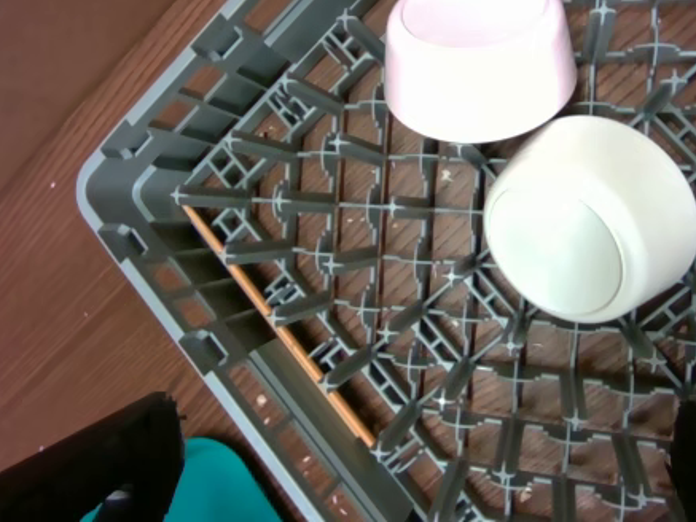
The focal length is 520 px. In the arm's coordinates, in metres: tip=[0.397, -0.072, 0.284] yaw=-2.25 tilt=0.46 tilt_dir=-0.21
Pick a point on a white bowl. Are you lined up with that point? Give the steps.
White bowl: pixel (591, 210)
Going straight down, the gripper lands at: (506, 284)
Offset right in the image ≈ 0.043 m
Offset up in the image ≈ 0.042 m
Image right, in the arm's axes = (cos(yaw), sin(yaw)) = (cos(-2.25), sin(-2.25)) = (-0.628, -0.778)
Image up, in the arm's axes = (-sin(yaw), cos(yaw)) = (0.778, -0.628)
Move = offset right × image right + offset up × image up = 0.043 × (-0.628, -0.778) + 0.042 × (0.778, -0.628) = (0.006, -0.060) m
Goal = tip + move = (0.397, -0.072) + (0.006, -0.060) = (0.403, -0.132) m
Length of the move = √(0.006² + (-0.060)²) = 0.060 m
Lined up (within 0.02 m)? 0.060 ≥ 0.02, so no
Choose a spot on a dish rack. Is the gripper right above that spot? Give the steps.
Dish rack: pixel (441, 405)
Going straight down, the gripper lands at: (506, 284)
Offset right in the image ≈ -0.051 m
Offset up in the image ≈ -0.100 m
Image right, in the arm's axes = (cos(yaw), sin(yaw)) = (cos(-2.25), sin(-2.25)) = (-0.628, -0.778)
Image up, in the arm's axes = (-sin(yaw), cos(yaw)) = (0.778, -0.628)
Move = offset right × image right + offset up × image up = -0.051 × (-0.628, -0.778) + (-0.100) × (0.778, -0.628) = (-0.046, 0.102) m
Goal = tip + move = (0.397, -0.072) + (-0.046, 0.102) = (0.351, 0.030) m
Length of the move = √((-0.046)² + 0.102²) = 0.112 m
Lined up (within 0.02 m)? 0.112 ≥ 0.02, so no
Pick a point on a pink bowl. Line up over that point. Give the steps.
Pink bowl: pixel (481, 58)
Going straight down, the gripper lands at: (506, 284)
Offset right in the image ≈ -0.011 m
Offset up in the image ≈ 0.121 m
Image right, in the arm's axes = (cos(yaw), sin(yaw)) = (cos(-2.25), sin(-2.25)) = (-0.628, -0.778)
Image up, in the arm's axes = (-sin(yaw), cos(yaw)) = (0.778, -0.628)
Move = offset right × image right + offset up × image up = -0.011 × (-0.628, -0.778) + 0.121 × (0.778, -0.628) = (0.101, -0.067) m
Goal = tip + move = (0.397, -0.072) + (0.101, -0.067) = (0.498, -0.139) m
Length of the move = √(0.101² + (-0.067)²) = 0.121 m
Lined up before moving (within 0.02 m)? 0.121 ≥ 0.02, so no
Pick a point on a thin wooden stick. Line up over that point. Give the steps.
Thin wooden stick: pixel (343, 409)
Going straight down, the gripper lands at: (506, 284)
Offset right in the image ≈ -0.124 m
Offset up in the image ≈ -0.105 m
Image right, in the arm's axes = (cos(yaw), sin(yaw)) = (cos(-2.25), sin(-2.25)) = (-0.628, -0.778)
Image up, in the arm's axes = (-sin(yaw), cos(yaw)) = (0.778, -0.628)
Move = offset right × image right + offset up × image up = -0.124 × (-0.628, -0.778) + (-0.105) × (0.778, -0.628) = (-0.004, 0.162) m
Goal = tip + move = (0.397, -0.072) + (-0.004, 0.162) = (0.393, 0.090) m
Length of the move = √((-0.004)² + 0.162²) = 0.162 m
Lined up before moving (within 0.02 m)? 0.162 ≥ 0.02, so no
